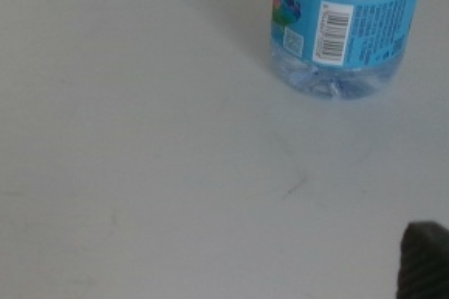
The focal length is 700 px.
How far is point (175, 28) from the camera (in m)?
0.399
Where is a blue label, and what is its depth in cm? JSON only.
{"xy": [344, 33], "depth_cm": 31.3}
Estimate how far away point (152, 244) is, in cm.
28.4
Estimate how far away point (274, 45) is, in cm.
34.9
